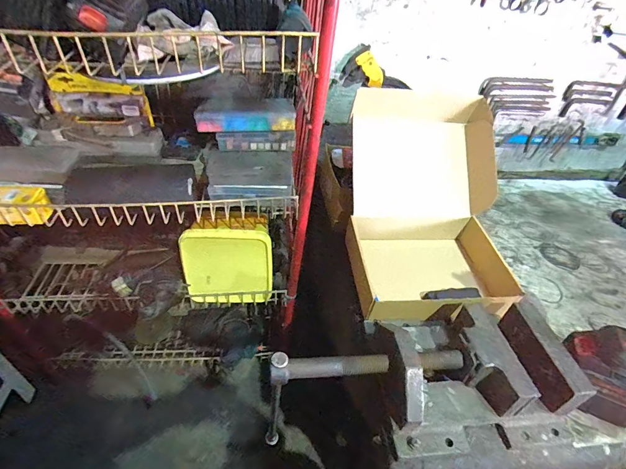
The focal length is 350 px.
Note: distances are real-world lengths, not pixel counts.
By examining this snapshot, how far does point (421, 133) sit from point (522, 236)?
1.196 feet

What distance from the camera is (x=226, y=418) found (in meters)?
0.994

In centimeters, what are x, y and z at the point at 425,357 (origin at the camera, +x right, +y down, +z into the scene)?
(15.8, 17.3, 48.8)

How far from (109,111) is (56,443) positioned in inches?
33.33

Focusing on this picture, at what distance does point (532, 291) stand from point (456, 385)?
0.328m

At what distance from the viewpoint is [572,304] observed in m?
0.681

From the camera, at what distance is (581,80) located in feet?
2.777

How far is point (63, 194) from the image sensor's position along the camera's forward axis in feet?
2.090

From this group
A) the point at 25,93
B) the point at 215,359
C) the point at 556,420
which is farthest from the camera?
the point at 215,359

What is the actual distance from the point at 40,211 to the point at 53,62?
0.824 feet

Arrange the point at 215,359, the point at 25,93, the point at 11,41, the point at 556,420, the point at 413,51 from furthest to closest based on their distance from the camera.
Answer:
the point at 215,359
the point at 413,51
the point at 25,93
the point at 556,420
the point at 11,41

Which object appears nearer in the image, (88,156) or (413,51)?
(88,156)

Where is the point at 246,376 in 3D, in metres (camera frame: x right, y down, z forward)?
(-0.203, 0.432, 1.058)

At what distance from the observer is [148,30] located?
54.4cm

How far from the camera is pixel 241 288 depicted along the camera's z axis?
0.792 metres

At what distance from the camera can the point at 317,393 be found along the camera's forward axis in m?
1.018

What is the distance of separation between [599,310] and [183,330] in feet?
3.471

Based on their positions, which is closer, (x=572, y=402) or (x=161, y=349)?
(x=572, y=402)

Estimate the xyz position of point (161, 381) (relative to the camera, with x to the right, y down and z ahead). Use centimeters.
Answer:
(-45.6, 44.4, 104.6)

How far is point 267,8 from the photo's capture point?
0.585 meters

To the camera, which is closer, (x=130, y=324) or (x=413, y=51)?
(x=413, y=51)

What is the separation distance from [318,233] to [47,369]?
0.823 m

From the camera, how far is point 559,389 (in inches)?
18.10
